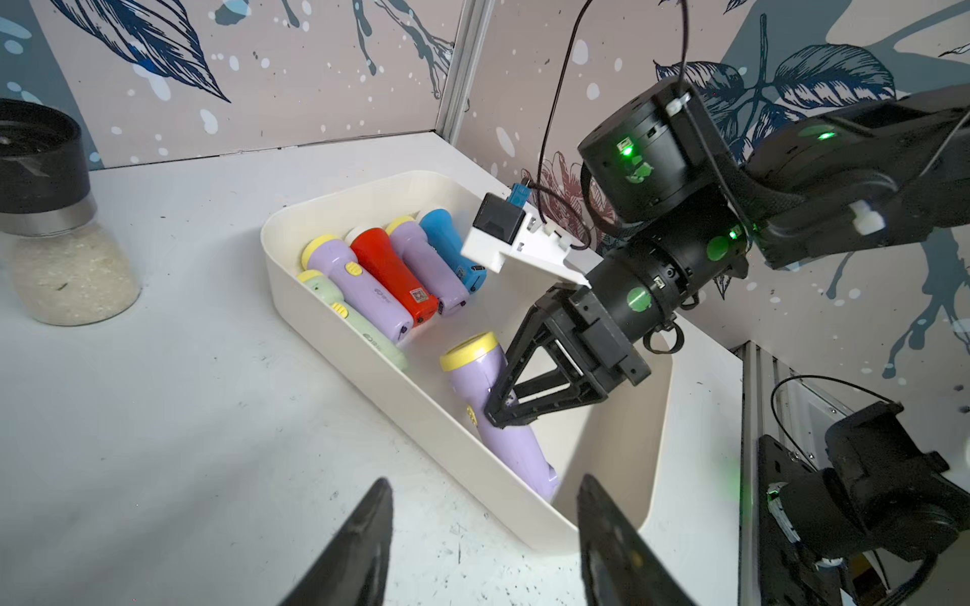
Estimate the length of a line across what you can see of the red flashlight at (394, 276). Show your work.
Real size ~ 12.1 cm
Opposite edges: (356, 227), (427, 319)
Size in the image = sqrt((427 - 356)**2 + (319 - 227)**2) = 116 px
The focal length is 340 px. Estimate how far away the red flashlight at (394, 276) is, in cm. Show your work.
Depth = focal length * real size / size in the image = 340 * 12.1 / 116 = 35.5 cm
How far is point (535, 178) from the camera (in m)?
0.716
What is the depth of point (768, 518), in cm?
34.3
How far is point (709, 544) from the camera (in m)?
0.314
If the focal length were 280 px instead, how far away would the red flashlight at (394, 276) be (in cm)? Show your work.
Depth = focal length * real size / size in the image = 280 * 12.1 / 116 = 29.2 cm
